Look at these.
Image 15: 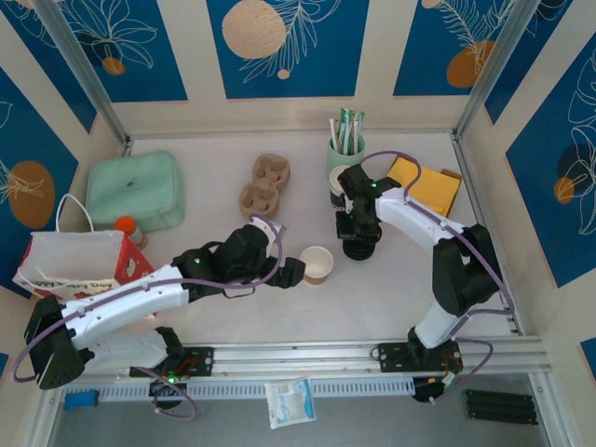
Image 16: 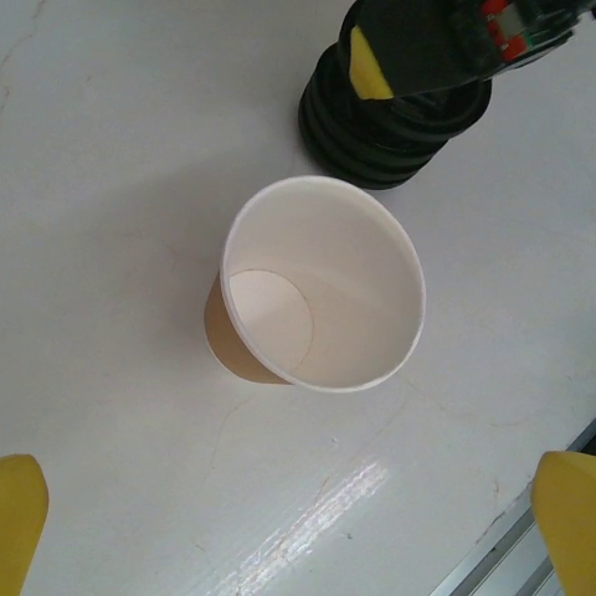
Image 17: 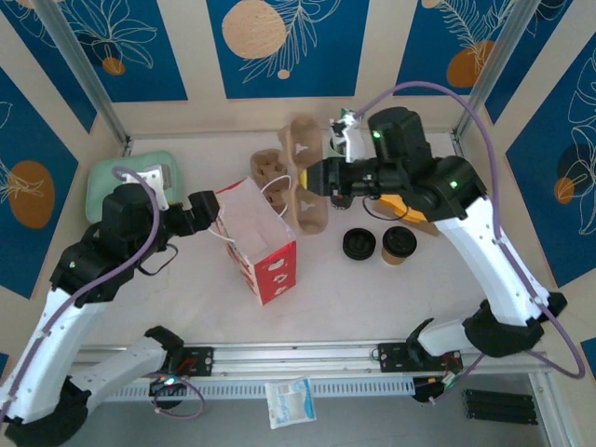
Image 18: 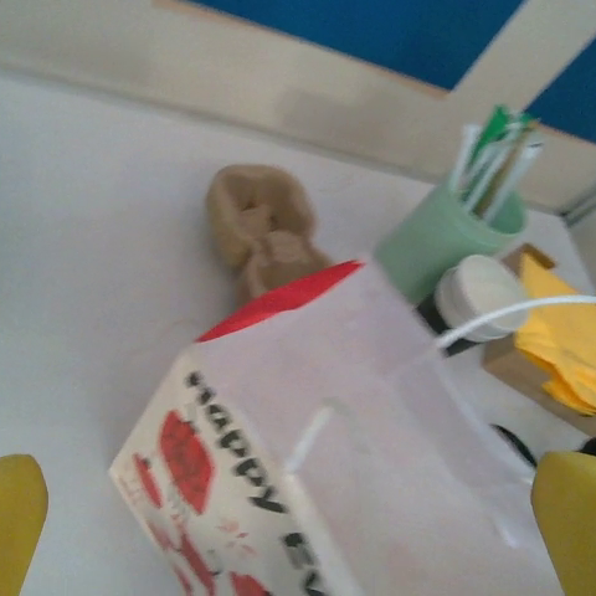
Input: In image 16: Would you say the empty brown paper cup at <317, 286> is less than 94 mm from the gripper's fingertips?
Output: No.
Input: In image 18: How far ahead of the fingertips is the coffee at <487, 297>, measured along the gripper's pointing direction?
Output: 369 mm more.
